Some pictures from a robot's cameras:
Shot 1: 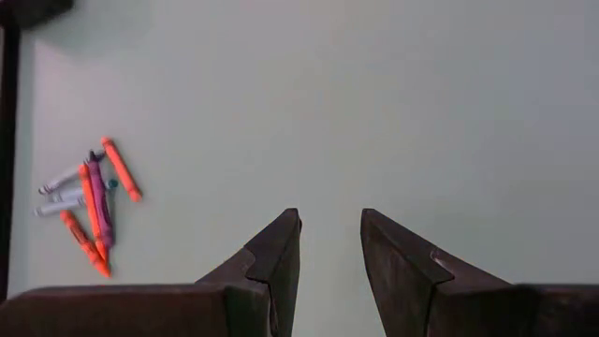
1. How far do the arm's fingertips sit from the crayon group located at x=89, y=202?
265 mm
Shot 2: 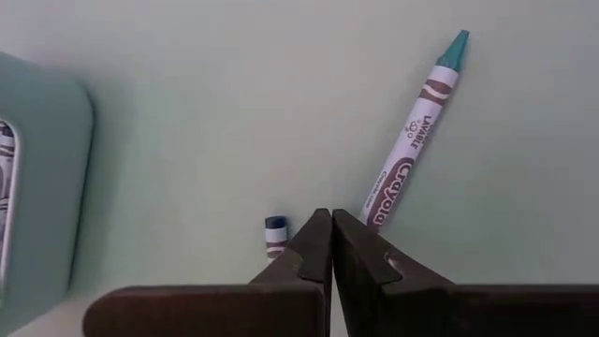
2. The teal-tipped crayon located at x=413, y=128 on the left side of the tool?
Nope
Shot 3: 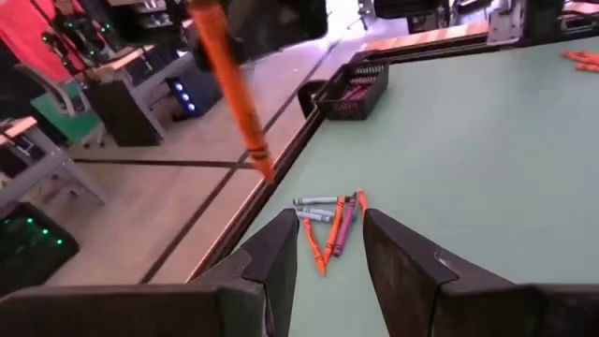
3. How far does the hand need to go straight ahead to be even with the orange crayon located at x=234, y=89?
11 mm
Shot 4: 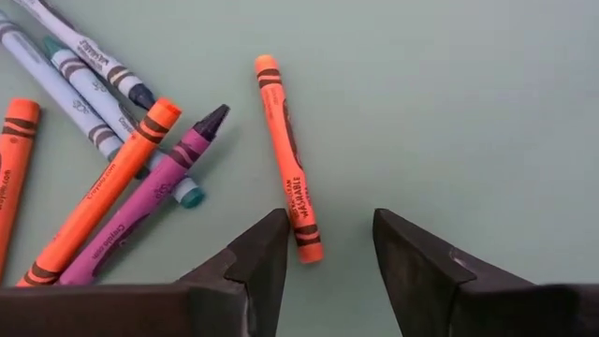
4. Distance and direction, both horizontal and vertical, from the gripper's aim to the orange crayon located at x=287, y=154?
15 mm to the left; 24 mm up
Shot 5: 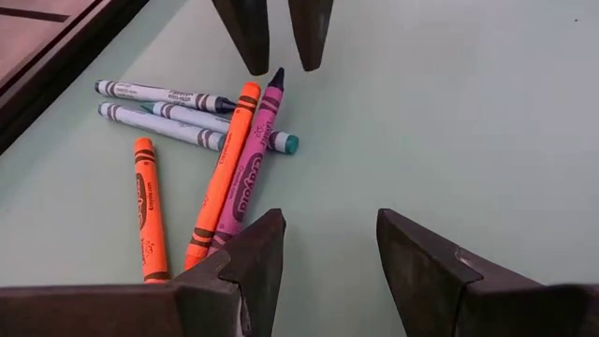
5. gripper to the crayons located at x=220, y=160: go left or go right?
Left
